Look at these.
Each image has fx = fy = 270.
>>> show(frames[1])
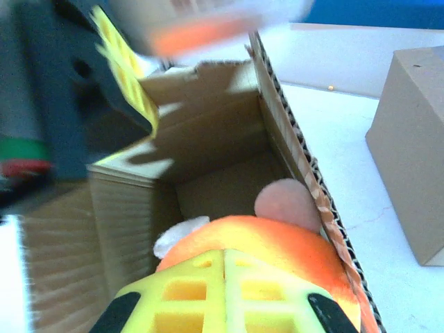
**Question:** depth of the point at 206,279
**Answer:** About 71 mm from the camera.

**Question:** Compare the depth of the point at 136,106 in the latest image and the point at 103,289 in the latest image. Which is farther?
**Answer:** The farther one is the point at 103,289 in the latest image.

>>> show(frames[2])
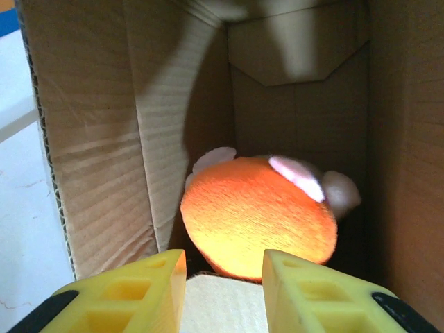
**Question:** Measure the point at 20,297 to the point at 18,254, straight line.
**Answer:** They're about 60 mm apart.

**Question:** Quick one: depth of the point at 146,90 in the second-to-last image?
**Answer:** Its depth is about 127 mm.

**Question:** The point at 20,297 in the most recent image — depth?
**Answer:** The camera is 306 mm from the point at 20,297 in the most recent image.

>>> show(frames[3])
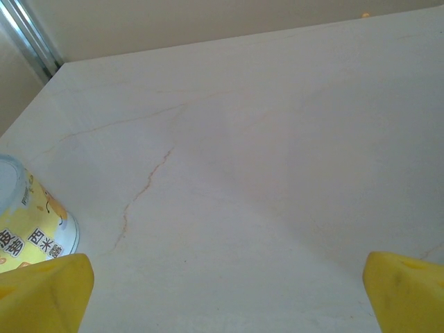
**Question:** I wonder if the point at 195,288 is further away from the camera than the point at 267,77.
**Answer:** no

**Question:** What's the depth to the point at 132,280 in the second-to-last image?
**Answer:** About 72 mm.

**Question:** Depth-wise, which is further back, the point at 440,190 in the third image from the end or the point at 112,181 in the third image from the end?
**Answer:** That's the point at 440,190 in the third image from the end.

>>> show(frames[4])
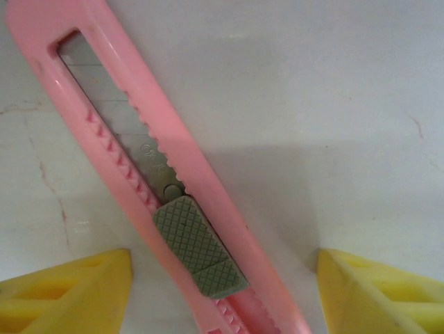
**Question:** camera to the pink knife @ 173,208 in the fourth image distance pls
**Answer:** 76 mm, roughly.

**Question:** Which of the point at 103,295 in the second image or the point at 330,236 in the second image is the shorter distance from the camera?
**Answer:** The point at 103,295 in the second image is nearer.

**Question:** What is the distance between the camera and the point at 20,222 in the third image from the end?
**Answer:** Estimated at 374 mm.

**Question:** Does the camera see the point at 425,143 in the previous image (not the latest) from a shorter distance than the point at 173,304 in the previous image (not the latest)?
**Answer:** no

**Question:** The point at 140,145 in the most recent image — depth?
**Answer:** It's roughly 80 mm from the lens.

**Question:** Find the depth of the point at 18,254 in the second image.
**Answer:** Somewhere near 342 mm.

